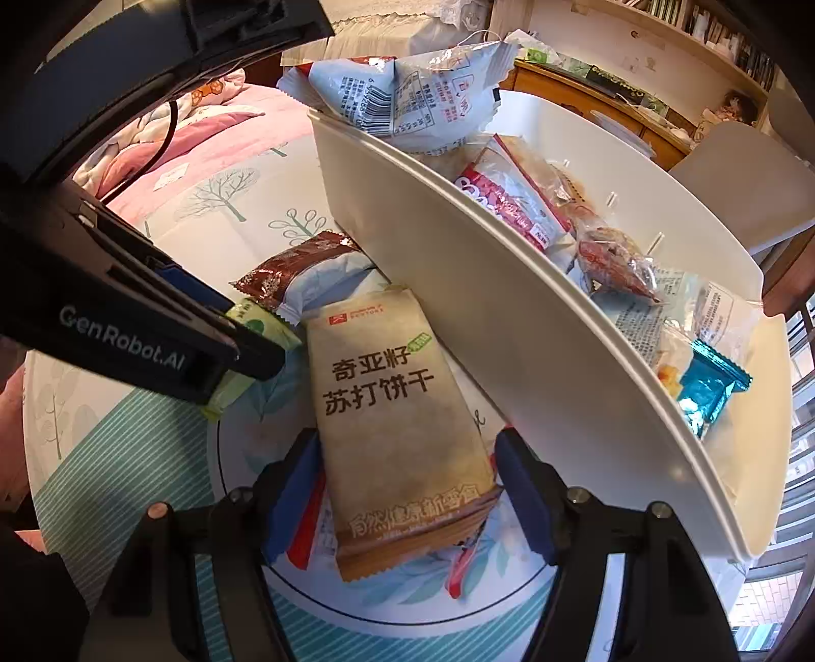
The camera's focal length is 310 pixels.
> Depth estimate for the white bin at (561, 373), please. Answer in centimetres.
9.3 cm.
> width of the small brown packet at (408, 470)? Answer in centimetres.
6.1 cm.
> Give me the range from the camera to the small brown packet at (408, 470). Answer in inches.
4.3 in.
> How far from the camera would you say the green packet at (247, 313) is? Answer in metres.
0.151 m.
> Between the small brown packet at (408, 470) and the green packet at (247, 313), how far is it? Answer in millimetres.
115 mm.
